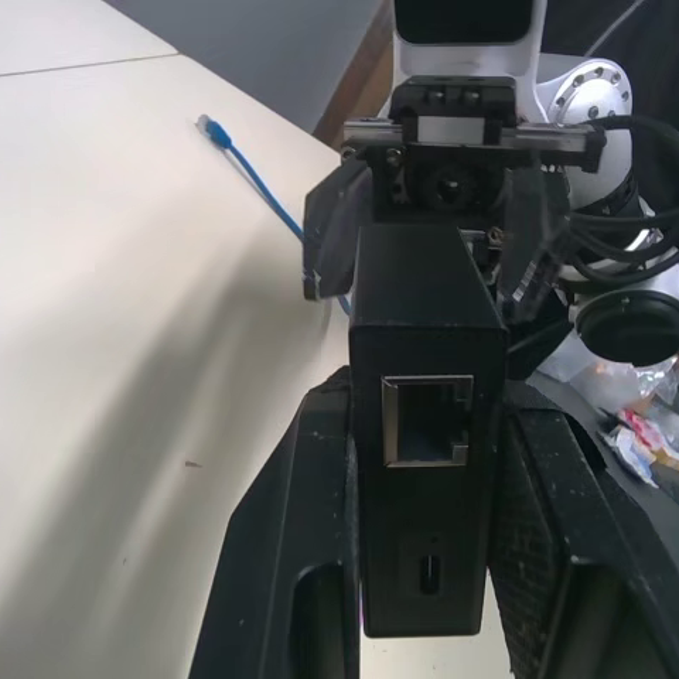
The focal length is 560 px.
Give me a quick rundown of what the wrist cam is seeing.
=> Black gripper fingers are holding a small black box with a metal-framed port on the side facing us, and another gripper on a white robot arm is at its far end. A blue cable with a clear plug lies on a pale tabletop to the left. Some crumpled plastic and wrappers are off to the right.
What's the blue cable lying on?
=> the pale tabletop
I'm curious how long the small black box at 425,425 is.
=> 0.071 meters
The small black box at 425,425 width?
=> 0.019 meters
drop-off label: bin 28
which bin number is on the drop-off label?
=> bin 28
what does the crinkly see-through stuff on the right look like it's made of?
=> It looks like thin clear plastic.
